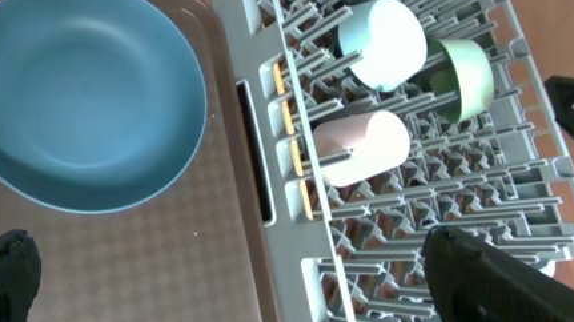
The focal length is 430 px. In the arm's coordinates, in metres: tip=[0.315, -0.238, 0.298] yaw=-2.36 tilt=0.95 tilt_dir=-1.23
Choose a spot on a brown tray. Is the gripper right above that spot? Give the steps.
Brown tray: pixel (155, 269)
Spot straight below the gripper: (26, 259)
Gap right in the image ≈ 0.108 m
Gap up in the image ≈ -0.007 m
Image right, in the arm's axes = (cos(yaw), sin(yaw)) = (cos(-2.36), sin(-2.36)) = (-0.710, -0.704)
Image up, in the arm's axes = (-sin(yaw), cos(yaw)) = (0.704, -0.710)
Move = gap right × image right + gap up × image up = 0.108 × (-0.710, -0.704) + (-0.007) × (0.704, -0.710) = (-0.082, -0.071) m
Target = tip + move = (0.315, -0.238) + (-0.082, -0.071) = (0.233, -0.309) m
Length of the move = √((-0.082)² + (-0.071)²) = 0.108 m
Lined up (within 0.02 m)? 0.108 ≥ 0.02, so no
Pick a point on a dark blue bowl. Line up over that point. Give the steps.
Dark blue bowl: pixel (81, 96)
Spot straight below the gripper: (26, 259)
Gap right in the image ≈ 0.024 m
Gap up in the image ≈ 0.141 m
Image right, in the arm's axes = (cos(yaw), sin(yaw)) = (cos(-2.36), sin(-2.36)) = (-0.710, -0.704)
Image up, in the arm's axes = (-sin(yaw), cos(yaw)) = (0.704, -0.710)
Move = gap right × image right + gap up × image up = 0.024 × (-0.710, -0.704) + 0.141 × (0.704, -0.710) = (0.082, -0.117) m
Target = tip + move = (0.315, -0.238) + (0.082, -0.117) = (0.397, -0.355) m
Length of the move = √(0.082² + (-0.117)²) = 0.143 m
Lined up before moving (within 0.02 m)? 0.143 ≥ 0.02, so no
